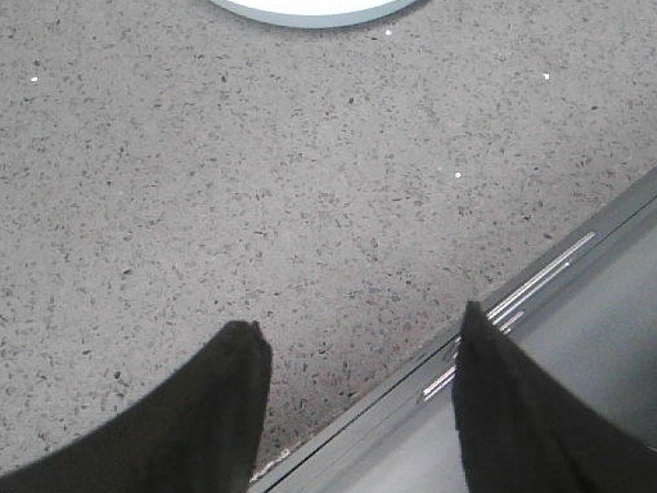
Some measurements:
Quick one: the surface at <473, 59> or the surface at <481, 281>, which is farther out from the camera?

surface at <473, 59>

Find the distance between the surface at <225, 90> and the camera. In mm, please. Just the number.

301

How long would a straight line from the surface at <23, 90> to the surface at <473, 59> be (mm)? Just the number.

215

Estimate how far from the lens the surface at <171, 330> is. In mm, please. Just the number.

257

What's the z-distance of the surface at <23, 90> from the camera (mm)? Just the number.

304

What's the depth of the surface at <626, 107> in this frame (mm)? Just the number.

292

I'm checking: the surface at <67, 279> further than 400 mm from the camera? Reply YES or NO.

NO.

